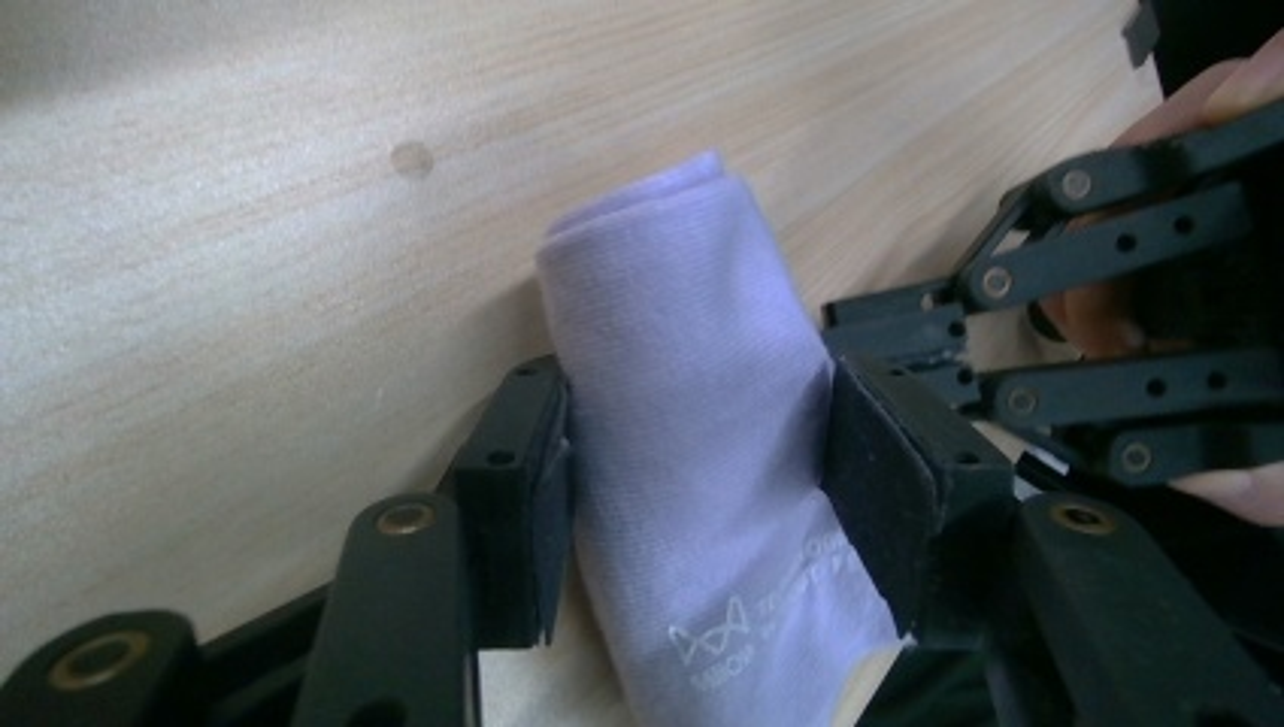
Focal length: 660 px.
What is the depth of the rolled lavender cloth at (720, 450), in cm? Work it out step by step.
Real size ≈ 3.5 cm
Edges: (579, 483), (824, 426)
Size in pixels = √((824 − 579)² + (483 − 426)²) = 252 px
Distance = focal length × real size ÷ size in pixels = 660 × 3.5 ÷ 252 = 9.2 cm
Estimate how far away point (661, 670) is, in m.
0.082
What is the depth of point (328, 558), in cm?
9.1
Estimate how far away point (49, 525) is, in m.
0.074
